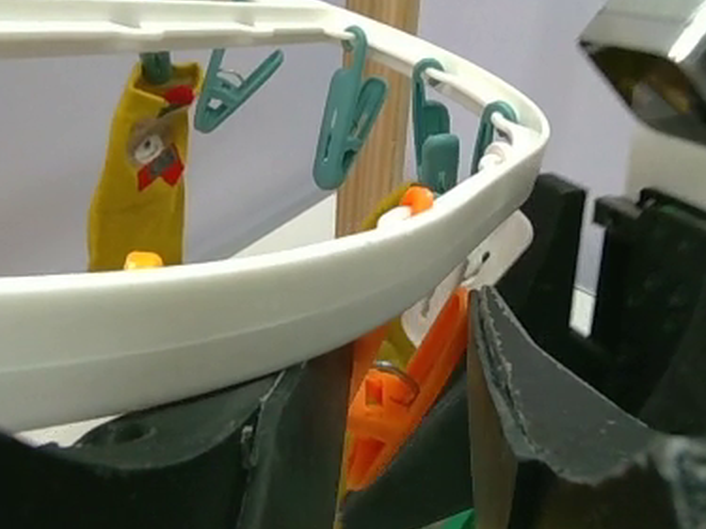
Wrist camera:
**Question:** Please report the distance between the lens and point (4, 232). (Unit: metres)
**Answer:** The depth is 0.645 m.

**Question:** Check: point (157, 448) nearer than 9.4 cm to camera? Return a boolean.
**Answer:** True

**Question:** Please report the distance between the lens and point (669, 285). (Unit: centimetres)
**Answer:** I'd estimate 19.4 cm.

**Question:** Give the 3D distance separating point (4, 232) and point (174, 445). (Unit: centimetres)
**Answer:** 63.4 cm or so.

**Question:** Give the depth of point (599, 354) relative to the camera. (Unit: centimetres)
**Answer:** Approximately 22.0 cm.

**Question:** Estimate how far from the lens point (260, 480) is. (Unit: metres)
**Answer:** Somewhere near 0.077 m.

